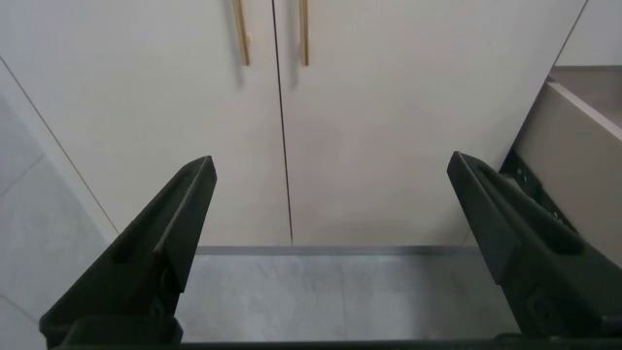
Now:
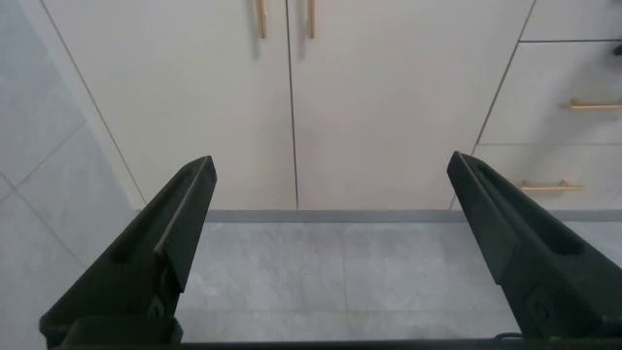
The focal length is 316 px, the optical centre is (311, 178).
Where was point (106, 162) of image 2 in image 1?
[72, 200]
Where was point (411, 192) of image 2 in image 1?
[419, 227]
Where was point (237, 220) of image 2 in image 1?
[226, 252]
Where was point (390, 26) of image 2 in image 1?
[400, 51]
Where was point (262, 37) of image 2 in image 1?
[246, 64]
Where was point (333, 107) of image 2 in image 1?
[332, 140]
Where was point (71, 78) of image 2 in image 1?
[20, 109]
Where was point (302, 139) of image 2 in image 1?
[296, 174]
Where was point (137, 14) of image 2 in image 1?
[93, 36]
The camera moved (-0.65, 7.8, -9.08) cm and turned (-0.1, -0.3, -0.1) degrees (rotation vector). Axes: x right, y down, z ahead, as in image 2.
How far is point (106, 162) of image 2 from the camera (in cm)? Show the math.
Match in image 1: (72, 200)
Lens distortion: small
Corrected for the turn = (72, 200) rotated by (0.1, 0.3, 0.1) degrees = (75, 199)
Shift in y = 199 - 162 = 37 px
Pixels from centre = 199 - 178 = 21 px
Depth = (focal length * move down - pixels from centre * move ahead) / shift = (316 * 7.8 - 21 * (-9.08)) / 37 = (2464.8 - (-190.68)) / 37 = 2655.48 / 37 = 71.8 cm
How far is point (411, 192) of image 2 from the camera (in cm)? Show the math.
Match in image 1: (419, 227)
Lens distortion: small
Corrected for the turn = (419, 227) rotated by (0.1, 0.3, 0.1) degrees = (421, 227)
Shift in y = 227 - 192 = 35 px
Pixels from centre = 227 - 178 = 49 px
Depth = (focal length * move down - pixels from centre * move ahead) / shift = (316 * 7.8 - 49 * (-9.08)) / 35 = (2464.8 - (-444.92)) / 35 = 2909.72 / 35 = 83.1 cm
